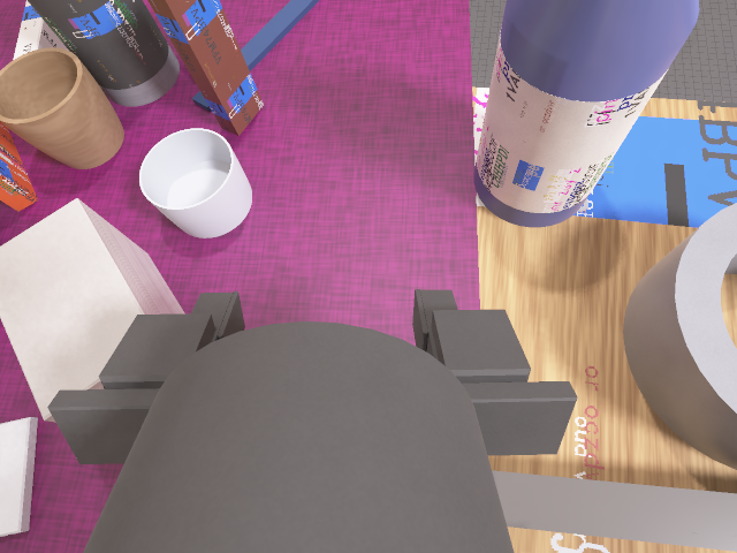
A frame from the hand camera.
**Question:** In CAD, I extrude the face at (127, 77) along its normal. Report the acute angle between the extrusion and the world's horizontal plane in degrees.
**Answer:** 0 deg

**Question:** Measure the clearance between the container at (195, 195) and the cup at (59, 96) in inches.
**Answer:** 1.9 inches

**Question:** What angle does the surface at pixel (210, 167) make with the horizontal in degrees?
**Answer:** 1 deg

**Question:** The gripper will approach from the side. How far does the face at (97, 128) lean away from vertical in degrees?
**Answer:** 7 deg

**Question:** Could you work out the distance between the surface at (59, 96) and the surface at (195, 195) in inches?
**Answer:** 4.6 inches

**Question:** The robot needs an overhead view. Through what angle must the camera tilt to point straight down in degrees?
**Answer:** 23 deg

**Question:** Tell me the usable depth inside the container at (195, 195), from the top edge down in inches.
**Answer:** 1.0 inches

